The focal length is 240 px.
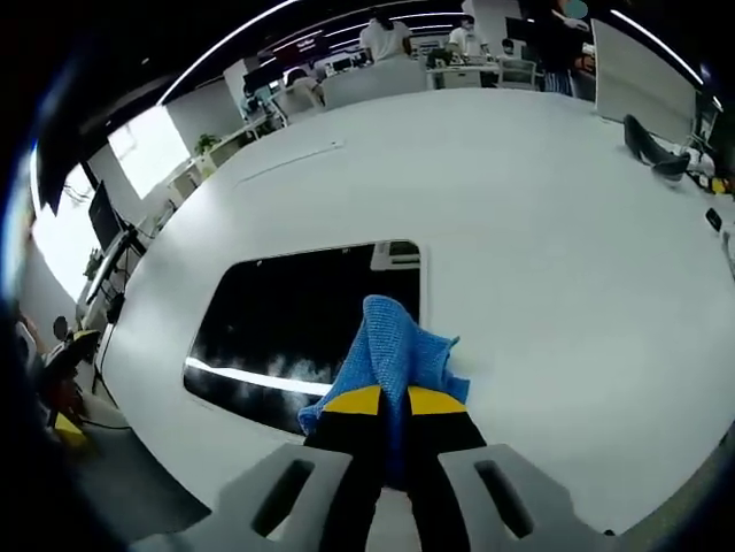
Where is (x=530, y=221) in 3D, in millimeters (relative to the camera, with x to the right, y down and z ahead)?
(142, -55, 193)

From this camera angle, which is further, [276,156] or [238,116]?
[238,116]

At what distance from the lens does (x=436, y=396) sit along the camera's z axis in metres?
0.094

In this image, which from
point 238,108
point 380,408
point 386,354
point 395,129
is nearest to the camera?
point 380,408

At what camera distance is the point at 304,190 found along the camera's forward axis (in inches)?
13.51

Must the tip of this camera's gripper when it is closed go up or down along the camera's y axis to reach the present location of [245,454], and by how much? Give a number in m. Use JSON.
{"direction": "down", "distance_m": 0.074}

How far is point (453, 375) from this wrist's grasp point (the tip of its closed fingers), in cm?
3.3

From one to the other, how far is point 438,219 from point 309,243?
13.4cm

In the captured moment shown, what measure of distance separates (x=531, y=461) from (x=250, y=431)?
0.186 meters

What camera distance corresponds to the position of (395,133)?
422 mm

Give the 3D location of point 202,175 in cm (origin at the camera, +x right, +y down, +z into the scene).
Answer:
(-302.5, -178.3, 303.0)

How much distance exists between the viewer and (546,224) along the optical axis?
0.185m

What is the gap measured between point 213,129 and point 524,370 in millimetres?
5832

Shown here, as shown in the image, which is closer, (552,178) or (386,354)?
(386,354)

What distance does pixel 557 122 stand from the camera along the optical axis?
35.9cm

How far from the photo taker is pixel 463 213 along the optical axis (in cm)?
21.9

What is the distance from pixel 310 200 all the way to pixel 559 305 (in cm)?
31.1

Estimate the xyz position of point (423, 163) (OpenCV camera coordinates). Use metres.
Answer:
(0.060, -0.160, 0.304)

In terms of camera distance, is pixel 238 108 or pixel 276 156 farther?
pixel 238 108

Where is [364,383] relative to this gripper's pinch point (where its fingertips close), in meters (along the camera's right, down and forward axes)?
(-0.019, -0.005, -0.017)

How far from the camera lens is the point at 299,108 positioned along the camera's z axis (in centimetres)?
172.0

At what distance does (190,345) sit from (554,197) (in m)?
0.437

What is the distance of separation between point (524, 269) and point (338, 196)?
0.237m

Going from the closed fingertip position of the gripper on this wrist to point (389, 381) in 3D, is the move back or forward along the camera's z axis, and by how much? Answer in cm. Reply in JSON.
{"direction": "back", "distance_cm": 2.3}

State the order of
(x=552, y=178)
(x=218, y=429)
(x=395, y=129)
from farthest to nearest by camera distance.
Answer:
(x=395, y=129), (x=552, y=178), (x=218, y=429)

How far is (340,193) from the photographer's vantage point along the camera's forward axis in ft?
0.986

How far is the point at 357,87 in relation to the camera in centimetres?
83.4
